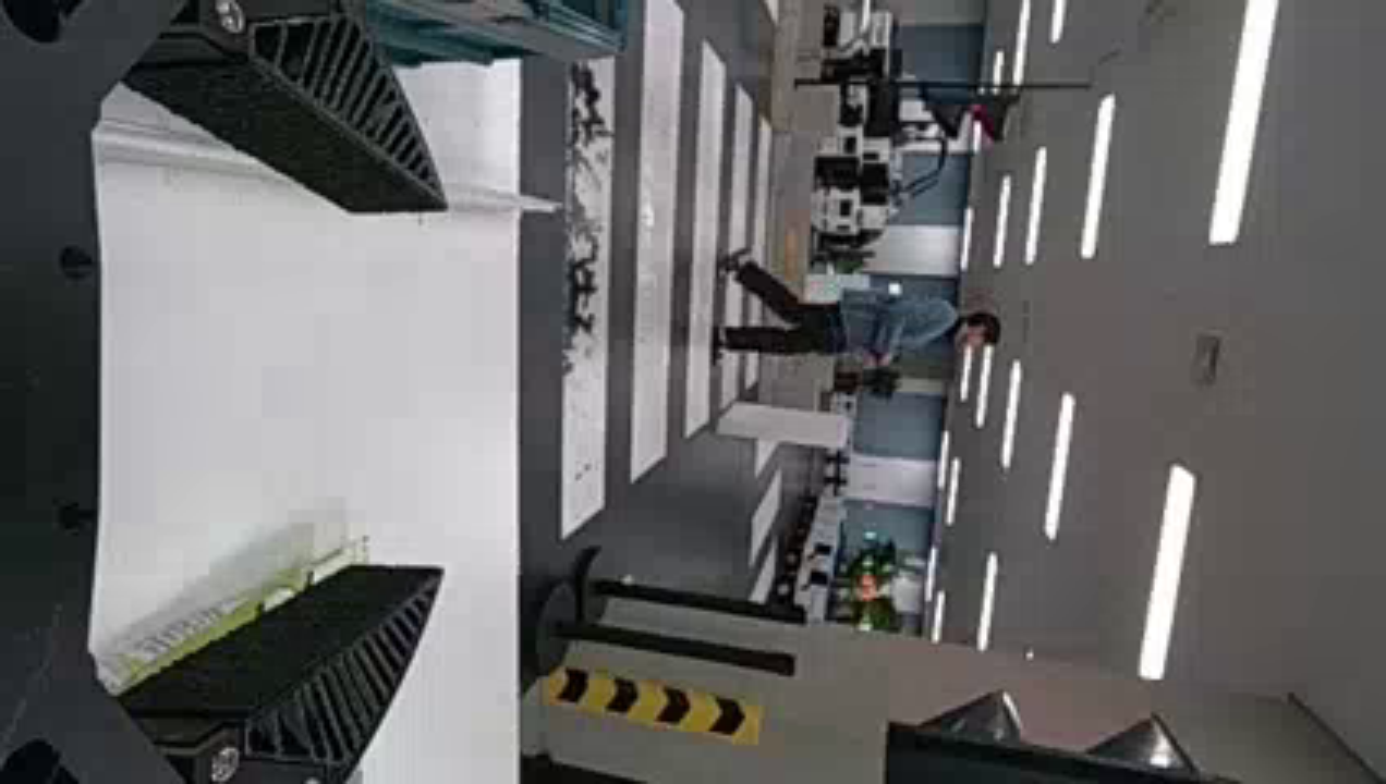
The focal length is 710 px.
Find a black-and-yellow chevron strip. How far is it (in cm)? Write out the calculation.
Position in the image: (661, 707)
Edge pixels: (548, 683), (759, 726)
Span in the image = √((759 - 548)² + (726 - 683)²) = 215 px
Real span ≈ 76.2 cm
Distance from the camera = focal length × real span / span in the image = 710 × 76.2 / 215 = 251.6 cm
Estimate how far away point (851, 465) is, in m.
14.481
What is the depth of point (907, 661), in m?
2.783
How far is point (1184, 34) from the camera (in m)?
4.237
